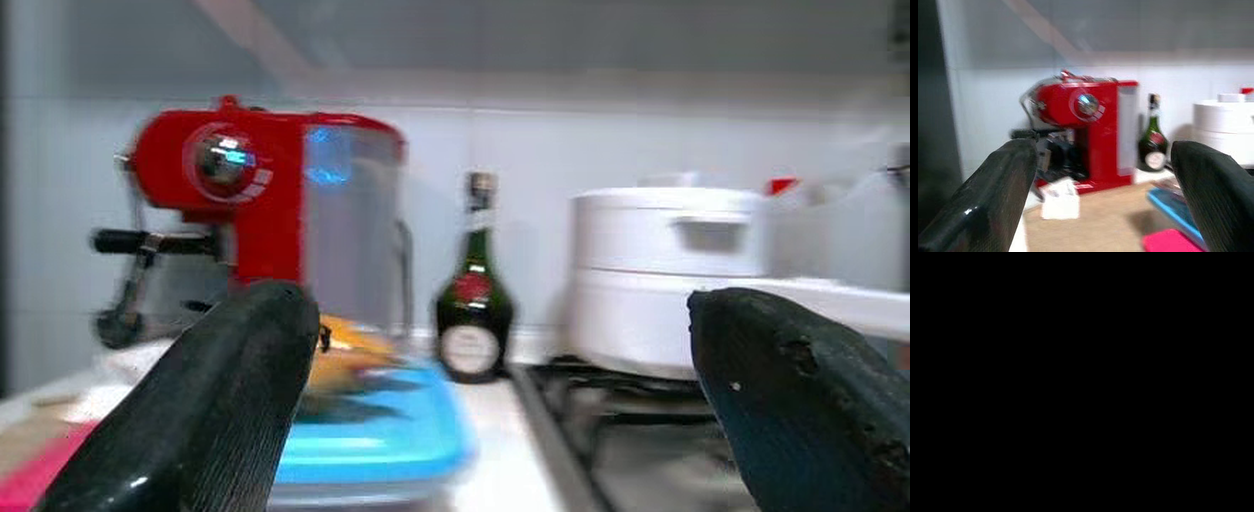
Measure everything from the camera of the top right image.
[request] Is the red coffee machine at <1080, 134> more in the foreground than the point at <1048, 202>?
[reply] no
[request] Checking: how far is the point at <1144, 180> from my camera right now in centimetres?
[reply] around 61.6 centimeters
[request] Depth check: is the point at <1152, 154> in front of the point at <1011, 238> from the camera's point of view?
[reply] no
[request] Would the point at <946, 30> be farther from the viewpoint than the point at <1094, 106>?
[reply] yes
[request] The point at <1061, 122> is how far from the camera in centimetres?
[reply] around 47.9 centimeters
